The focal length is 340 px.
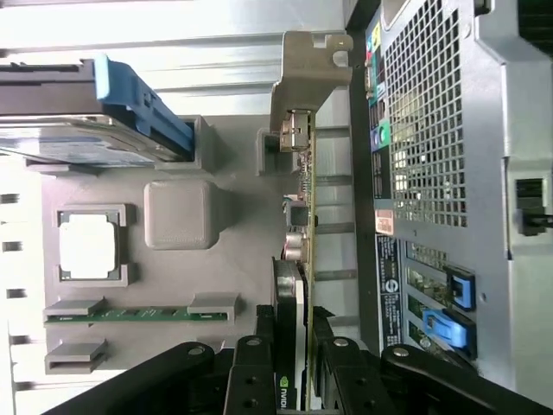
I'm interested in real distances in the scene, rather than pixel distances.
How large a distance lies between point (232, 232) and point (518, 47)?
0.218 metres

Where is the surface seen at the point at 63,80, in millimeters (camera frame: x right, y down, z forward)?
(-81, -50, 128)

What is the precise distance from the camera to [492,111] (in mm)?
123

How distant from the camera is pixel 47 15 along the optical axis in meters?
0.282

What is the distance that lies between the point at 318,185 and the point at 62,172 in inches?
7.76

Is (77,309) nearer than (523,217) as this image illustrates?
No

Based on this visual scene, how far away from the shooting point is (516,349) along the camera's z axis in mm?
119

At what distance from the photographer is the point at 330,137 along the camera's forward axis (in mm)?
286

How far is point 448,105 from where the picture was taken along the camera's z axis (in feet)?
0.502

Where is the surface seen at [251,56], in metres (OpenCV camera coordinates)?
(-0.020, -0.130, 0.284)

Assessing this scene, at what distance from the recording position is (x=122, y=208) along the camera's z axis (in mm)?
269

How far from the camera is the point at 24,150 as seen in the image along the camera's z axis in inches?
7.45

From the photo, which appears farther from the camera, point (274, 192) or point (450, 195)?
point (274, 192)

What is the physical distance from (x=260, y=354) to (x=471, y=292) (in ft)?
0.315

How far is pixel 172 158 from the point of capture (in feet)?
0.766

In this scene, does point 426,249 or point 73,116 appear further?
point 426,249

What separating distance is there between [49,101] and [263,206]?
0.177 metres

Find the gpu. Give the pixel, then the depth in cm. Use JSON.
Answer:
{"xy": [291, 298], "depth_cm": 13.3}
